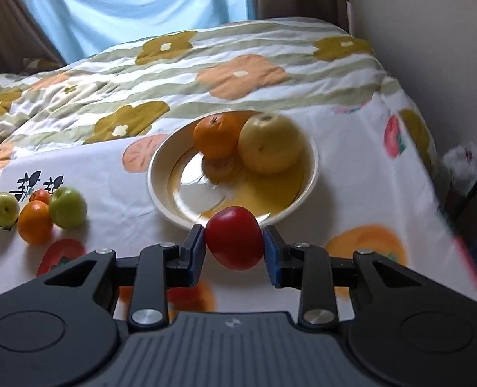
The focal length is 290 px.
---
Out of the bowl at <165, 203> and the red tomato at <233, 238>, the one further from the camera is the bowl.
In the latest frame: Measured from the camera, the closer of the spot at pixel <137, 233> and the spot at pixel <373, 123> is the spot at pixel <137, 233>.
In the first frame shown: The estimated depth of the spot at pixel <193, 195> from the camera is 0.34 metres.
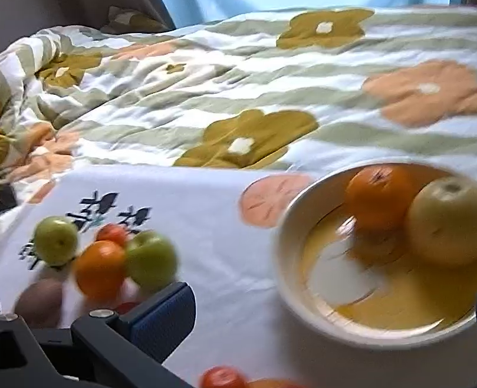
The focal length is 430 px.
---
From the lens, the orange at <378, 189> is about 0.35 metres away.
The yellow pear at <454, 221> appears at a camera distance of 0.29 metres.
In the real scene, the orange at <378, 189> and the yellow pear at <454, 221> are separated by 0.07 metres, point to point.
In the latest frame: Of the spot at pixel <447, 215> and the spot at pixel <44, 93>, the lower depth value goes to the spot at pixel <447, 215>.
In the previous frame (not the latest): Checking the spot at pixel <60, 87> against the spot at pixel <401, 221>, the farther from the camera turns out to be the spot at pixel <60, 87>.
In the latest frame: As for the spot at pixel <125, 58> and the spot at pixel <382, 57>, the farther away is the spot at pixel <125, 58>.
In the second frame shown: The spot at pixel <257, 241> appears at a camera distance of 0.42 metres.
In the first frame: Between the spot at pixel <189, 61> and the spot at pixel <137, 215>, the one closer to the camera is the spot at pixel <137, 215>.
